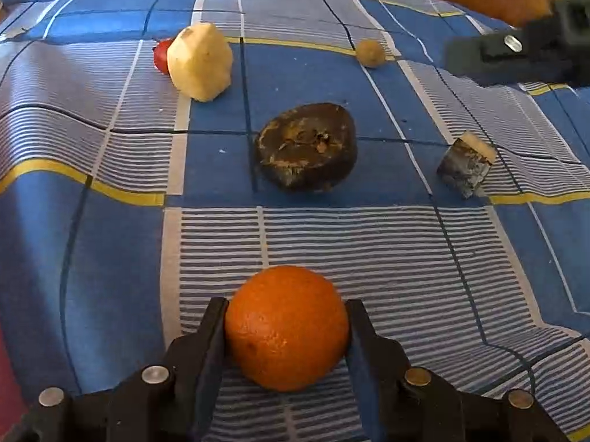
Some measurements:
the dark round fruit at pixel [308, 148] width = 1.8 inches
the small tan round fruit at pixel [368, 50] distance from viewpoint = 9.7 inches
